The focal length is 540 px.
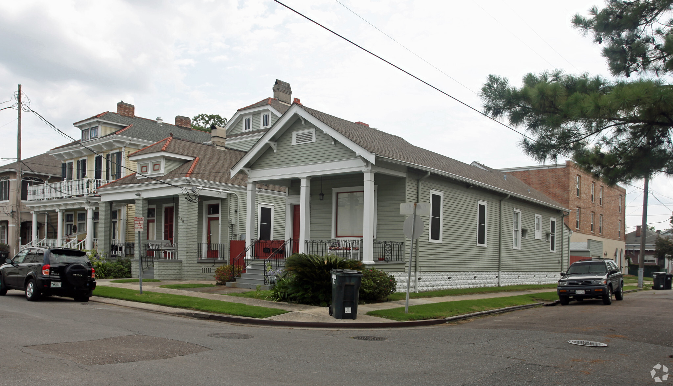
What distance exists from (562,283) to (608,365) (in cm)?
1216

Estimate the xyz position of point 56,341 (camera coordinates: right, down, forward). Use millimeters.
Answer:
(-4527, 2408, 8719)

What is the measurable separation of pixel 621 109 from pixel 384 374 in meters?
6.40

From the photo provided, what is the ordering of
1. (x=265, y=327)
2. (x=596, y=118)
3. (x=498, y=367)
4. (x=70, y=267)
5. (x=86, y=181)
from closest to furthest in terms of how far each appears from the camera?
(x=498, y=367) → (x=596, y=118) → (x=265, y=327) → (x=70, y=267) → (x=86, y=181)

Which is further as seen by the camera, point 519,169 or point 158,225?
point 519,169

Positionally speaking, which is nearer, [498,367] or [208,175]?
[498,367]

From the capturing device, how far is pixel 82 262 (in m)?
16.3

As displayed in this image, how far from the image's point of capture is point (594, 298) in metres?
20.4

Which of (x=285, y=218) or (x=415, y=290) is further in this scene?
(x=285, y=218)

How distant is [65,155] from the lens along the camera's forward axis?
1420 inches

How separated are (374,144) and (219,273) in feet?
25.7

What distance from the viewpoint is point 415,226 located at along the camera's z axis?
550 inches

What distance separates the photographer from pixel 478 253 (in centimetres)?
2336

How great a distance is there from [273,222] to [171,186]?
558 centimetres

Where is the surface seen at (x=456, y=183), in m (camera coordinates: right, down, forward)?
(4.81, -0.37, 21.59)

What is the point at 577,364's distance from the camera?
826cm

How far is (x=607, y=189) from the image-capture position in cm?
4878

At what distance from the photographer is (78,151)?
34656 millimetres

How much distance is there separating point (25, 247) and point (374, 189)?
26.3m

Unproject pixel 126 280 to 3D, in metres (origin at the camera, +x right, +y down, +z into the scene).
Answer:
(-8.80, 3.67, 22.61)

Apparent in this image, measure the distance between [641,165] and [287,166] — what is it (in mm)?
11697

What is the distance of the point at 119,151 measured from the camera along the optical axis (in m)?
32.2

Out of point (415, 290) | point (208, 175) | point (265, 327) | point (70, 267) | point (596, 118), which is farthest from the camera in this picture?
point (208, 175)
